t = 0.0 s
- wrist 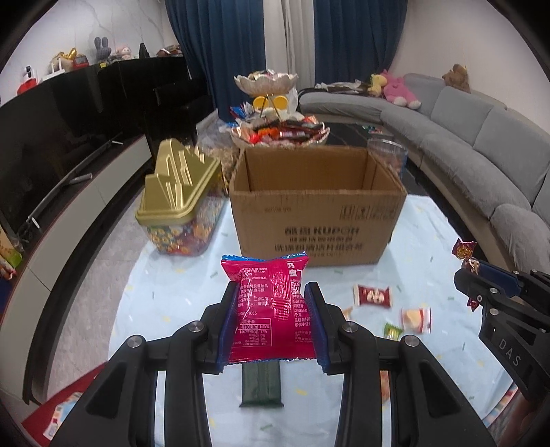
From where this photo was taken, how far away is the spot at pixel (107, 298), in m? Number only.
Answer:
0.744
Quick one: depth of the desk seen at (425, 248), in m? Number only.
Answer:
0.351
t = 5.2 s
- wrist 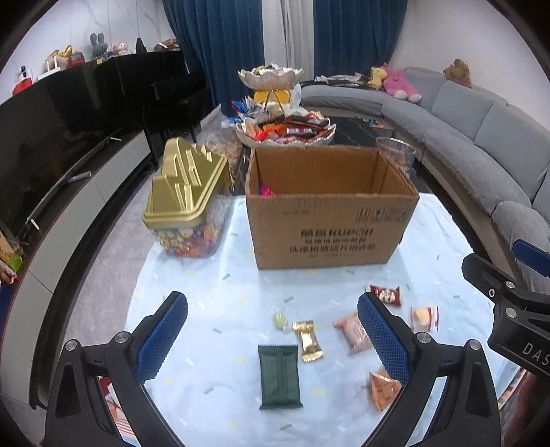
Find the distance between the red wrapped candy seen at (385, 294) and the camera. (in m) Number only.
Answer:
0.280
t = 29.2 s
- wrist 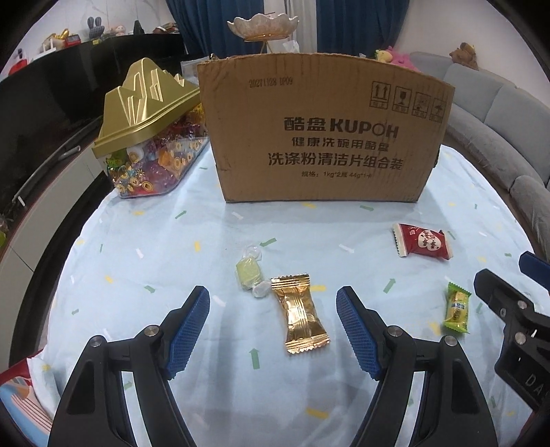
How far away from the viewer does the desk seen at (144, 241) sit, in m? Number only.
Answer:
0.202
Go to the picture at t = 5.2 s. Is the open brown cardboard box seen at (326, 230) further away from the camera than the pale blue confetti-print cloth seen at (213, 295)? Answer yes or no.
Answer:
No
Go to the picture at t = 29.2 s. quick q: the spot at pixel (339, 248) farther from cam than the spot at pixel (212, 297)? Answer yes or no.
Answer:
Yes
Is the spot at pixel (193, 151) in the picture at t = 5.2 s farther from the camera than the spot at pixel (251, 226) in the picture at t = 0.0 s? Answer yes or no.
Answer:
Yes
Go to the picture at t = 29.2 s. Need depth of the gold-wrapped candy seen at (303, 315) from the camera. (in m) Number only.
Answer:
0.138
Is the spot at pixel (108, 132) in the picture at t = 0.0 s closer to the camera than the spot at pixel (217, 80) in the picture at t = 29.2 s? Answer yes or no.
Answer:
No
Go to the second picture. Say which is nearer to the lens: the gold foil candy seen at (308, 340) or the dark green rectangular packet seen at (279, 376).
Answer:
dark green rectangular packet
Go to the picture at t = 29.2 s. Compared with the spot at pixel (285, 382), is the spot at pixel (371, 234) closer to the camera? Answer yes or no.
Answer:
No
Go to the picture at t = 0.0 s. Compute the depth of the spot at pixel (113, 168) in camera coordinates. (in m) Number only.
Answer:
1.025
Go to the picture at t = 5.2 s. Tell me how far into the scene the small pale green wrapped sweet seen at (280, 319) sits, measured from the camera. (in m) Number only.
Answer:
0.279
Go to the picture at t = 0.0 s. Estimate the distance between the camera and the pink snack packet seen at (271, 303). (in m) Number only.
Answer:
0.099
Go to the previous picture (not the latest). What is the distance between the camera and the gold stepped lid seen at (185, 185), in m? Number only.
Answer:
0.312
